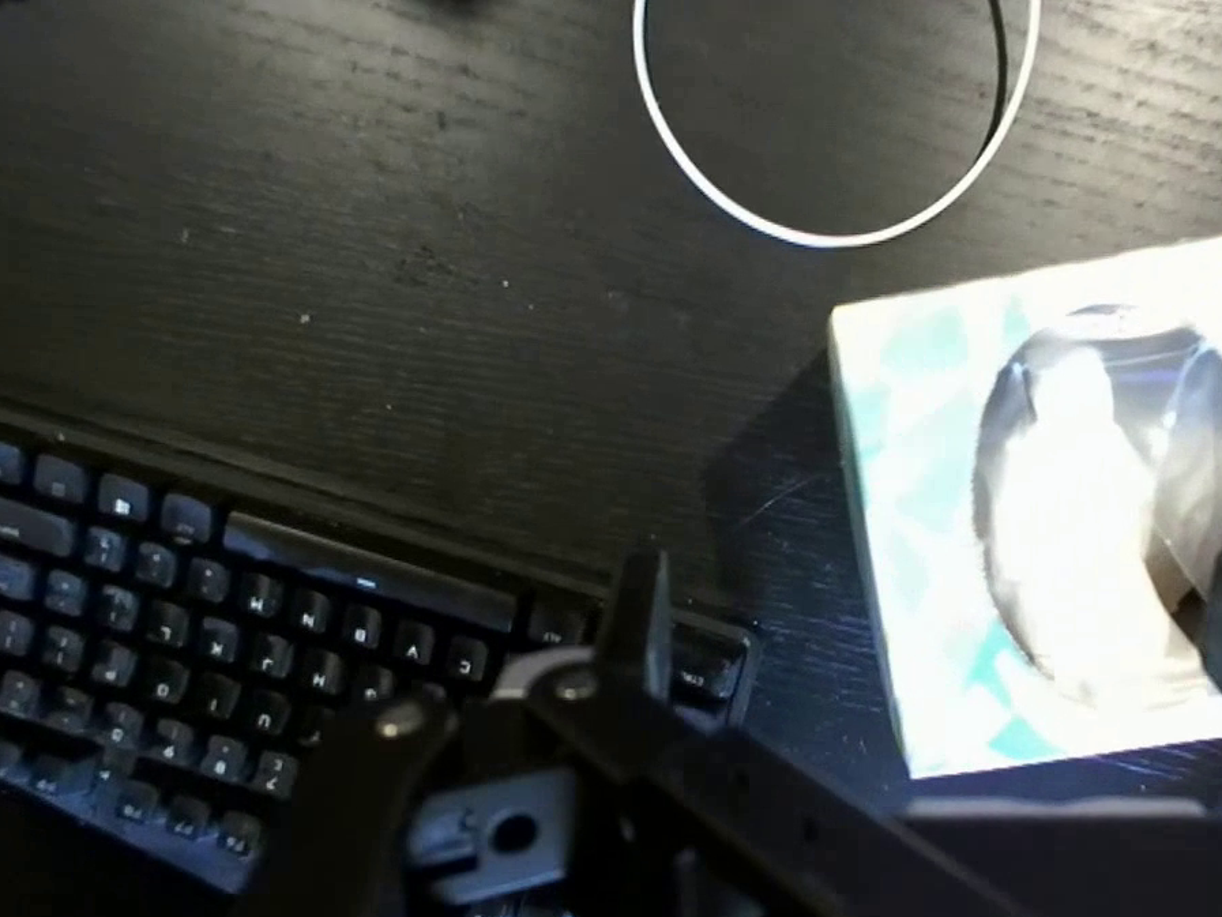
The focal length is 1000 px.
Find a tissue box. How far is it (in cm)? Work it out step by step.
Location: (1055, 472)
Endpoints: (1088, 262), (1164, 742)
Size in pixels = √((1164 - 1088)² + (742 - 262)²) = 486 px
Physical size ≈ 10.9 cm
Depth = focal length · physical size / size in pixels = 1000 · 10.9 / 486 = 22.4 cm
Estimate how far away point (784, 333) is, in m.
0.35
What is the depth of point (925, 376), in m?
0.22
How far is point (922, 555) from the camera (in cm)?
22.4
